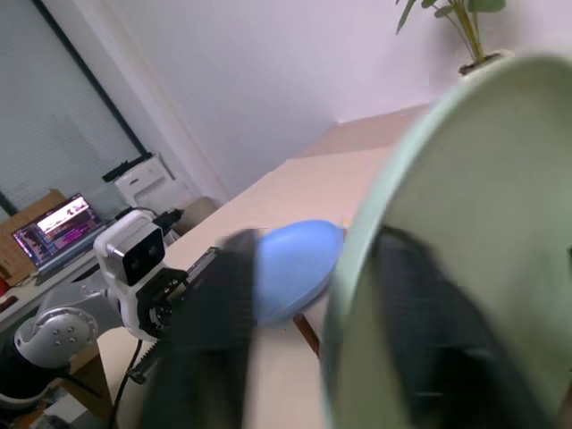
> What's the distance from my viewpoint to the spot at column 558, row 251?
14.7 cm.
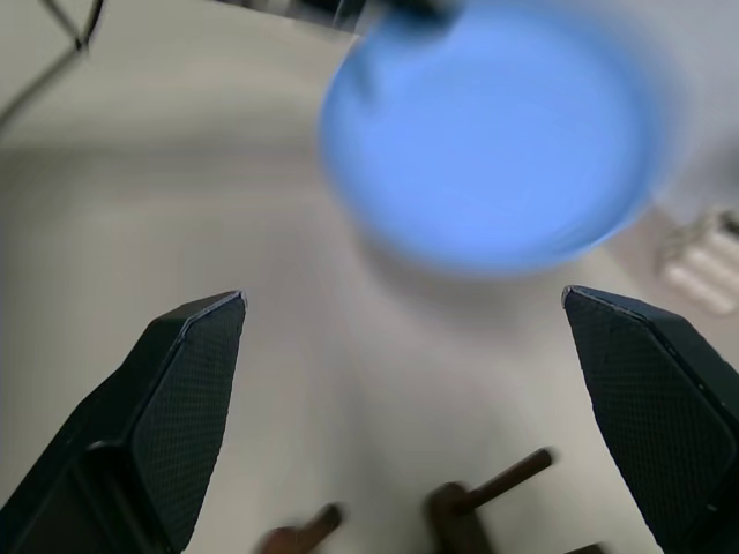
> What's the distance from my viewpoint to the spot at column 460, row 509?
23.8 cm.
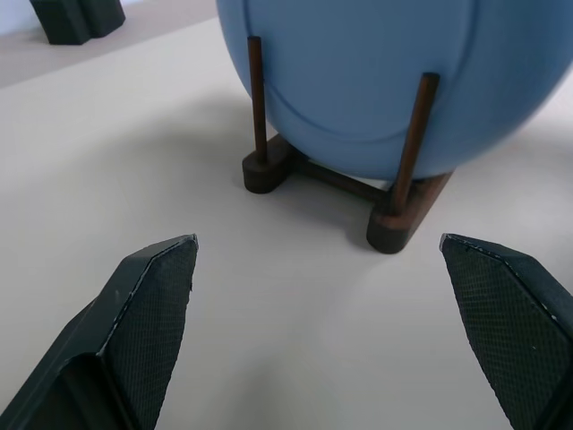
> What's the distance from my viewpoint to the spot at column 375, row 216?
19.5 cm.
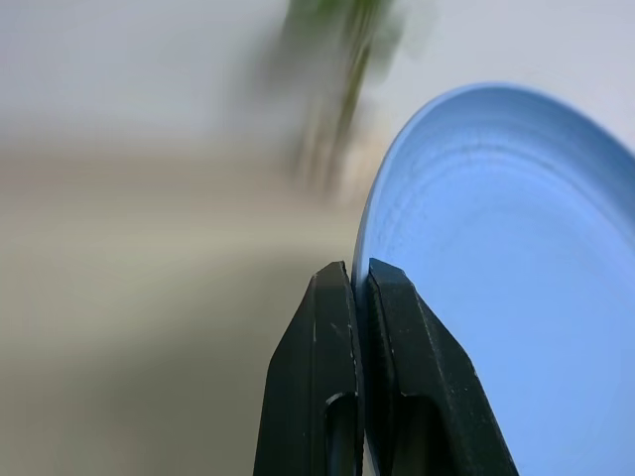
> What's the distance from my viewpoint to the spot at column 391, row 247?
12.5 cm.
